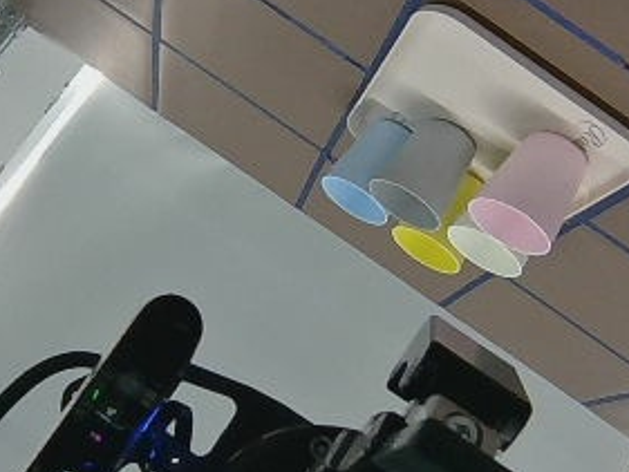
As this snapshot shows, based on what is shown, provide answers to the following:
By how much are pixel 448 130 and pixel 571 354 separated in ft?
1.52

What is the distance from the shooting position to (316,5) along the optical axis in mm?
943

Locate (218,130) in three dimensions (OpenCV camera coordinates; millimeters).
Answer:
(-126, -137, 1362)

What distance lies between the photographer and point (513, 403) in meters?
0.27

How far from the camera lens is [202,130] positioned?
54.98 inches

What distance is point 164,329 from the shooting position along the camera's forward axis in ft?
1.10

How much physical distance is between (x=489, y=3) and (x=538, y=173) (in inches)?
6.18

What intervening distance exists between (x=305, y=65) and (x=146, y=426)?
76.4cm

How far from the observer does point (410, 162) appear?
0.97 meters

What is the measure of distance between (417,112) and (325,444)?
0.72 metres

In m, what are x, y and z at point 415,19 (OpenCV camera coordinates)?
(0.080, -0.174, 0.858)

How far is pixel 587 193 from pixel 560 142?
3.08 inches

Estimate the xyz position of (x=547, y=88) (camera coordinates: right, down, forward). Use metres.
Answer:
(0.181, -0.115, 0.837)

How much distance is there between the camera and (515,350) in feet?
4.64

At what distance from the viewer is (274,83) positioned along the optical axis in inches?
44.86

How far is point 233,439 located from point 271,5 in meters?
0.72

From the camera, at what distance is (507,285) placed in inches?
49.06

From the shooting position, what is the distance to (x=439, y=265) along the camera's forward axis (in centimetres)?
112.4
